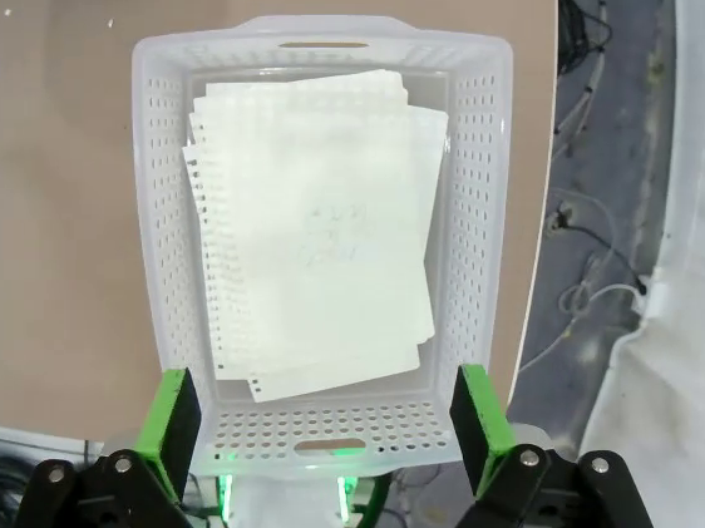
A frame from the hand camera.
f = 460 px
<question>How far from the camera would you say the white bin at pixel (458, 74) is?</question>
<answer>28.6cm</answer>
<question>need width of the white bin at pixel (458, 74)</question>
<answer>21.2cm</answer>
